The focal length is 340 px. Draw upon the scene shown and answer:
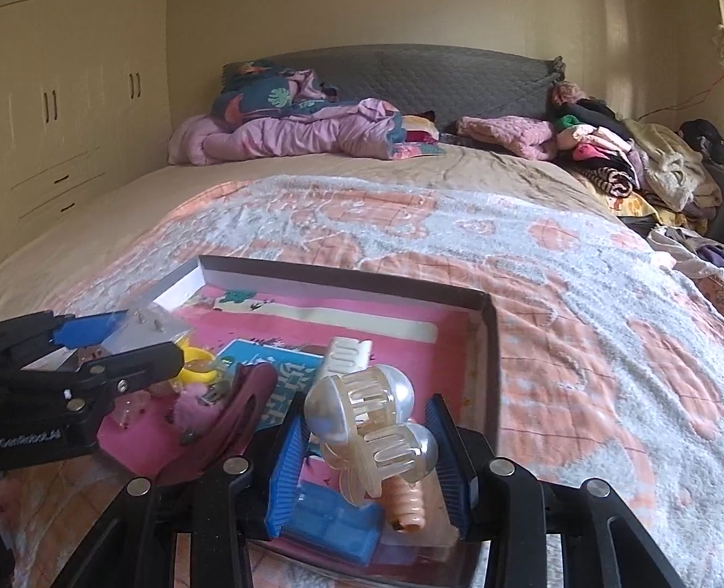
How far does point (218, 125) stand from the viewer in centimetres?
129.6

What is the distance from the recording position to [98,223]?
0.701 meters

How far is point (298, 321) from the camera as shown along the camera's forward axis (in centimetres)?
29.1

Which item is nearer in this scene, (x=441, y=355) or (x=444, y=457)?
(x=444, y=457)

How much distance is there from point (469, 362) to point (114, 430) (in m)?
0.271

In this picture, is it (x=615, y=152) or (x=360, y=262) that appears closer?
(x=360, y=262)

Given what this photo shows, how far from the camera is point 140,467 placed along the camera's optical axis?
0.156 metres

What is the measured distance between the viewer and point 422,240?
452 mm

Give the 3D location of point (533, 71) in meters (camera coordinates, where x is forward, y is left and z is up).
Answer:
(1.413, -0.957, 1.291)

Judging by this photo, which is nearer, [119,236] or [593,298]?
[593,298]

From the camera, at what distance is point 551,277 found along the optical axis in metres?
0.363

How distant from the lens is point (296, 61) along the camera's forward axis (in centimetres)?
175.7

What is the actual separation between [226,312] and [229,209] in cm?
37.1

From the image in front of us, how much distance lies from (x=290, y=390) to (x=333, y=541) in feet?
0.389

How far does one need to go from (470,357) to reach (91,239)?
0.811 meters

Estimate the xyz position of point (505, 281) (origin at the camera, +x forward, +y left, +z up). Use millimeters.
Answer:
(353, -160, 16)

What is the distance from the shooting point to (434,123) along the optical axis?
168.7 centimetres

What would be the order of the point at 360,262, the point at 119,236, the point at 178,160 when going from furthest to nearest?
the point at 178,160, the point at 119,236, the point at 360,262

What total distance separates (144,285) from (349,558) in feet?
1.278

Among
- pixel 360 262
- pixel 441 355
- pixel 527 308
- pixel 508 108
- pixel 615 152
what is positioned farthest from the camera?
pixel 508 108

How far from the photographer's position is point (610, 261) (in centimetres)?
41.7

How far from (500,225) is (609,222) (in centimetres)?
33.0

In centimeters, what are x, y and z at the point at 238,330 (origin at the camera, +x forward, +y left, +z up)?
(28.1, 10.9, -3.1)
